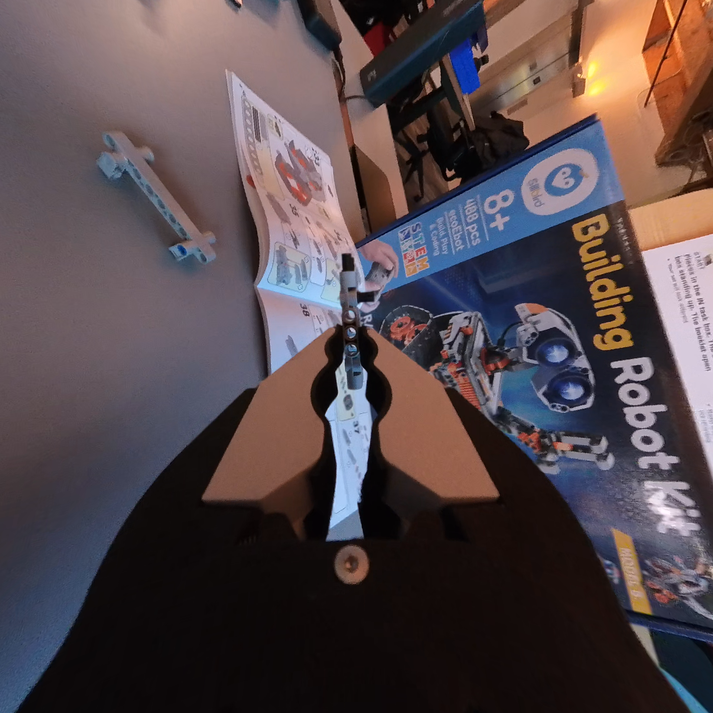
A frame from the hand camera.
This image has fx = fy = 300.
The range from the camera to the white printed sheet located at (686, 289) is 26.5 centimeters.
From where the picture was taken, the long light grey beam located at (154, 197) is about 16.0 centimeters away.
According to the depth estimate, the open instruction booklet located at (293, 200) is 25.8 centimeters from the camera.
